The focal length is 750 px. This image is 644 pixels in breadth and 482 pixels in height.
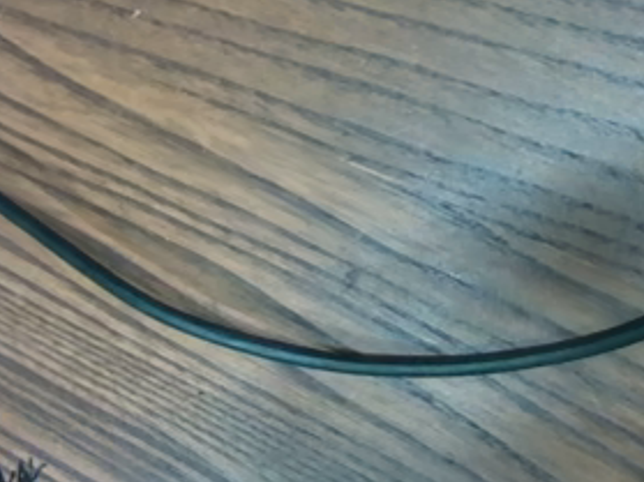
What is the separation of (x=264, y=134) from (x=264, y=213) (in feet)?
0.057

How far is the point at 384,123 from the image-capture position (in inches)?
6.21

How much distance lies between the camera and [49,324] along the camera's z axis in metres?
0.183

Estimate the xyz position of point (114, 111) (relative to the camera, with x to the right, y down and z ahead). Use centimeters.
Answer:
(-4.7, -3.0, 17.9)

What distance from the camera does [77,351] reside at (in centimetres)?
18.0

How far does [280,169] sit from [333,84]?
2.2cm

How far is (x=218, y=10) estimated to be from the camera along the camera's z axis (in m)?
0.171

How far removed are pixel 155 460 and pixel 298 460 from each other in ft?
0.112

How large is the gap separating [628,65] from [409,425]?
85mm

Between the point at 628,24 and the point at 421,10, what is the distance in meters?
0.042

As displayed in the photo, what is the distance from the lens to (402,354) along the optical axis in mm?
155

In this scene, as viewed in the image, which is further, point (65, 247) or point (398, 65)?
point (65, 247)

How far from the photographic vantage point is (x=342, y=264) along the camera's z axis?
160 millimetres

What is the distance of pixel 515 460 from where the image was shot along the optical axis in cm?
14.7

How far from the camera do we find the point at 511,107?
5.88 inches

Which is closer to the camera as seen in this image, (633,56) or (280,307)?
(633,56)

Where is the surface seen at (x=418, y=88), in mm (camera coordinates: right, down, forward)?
(21, -32, 156)

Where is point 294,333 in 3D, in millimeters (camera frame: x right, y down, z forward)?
(-5, 20, 163)

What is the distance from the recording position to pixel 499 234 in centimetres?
14.9

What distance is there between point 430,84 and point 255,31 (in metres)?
0.042

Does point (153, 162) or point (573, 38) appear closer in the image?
point (573, 38)
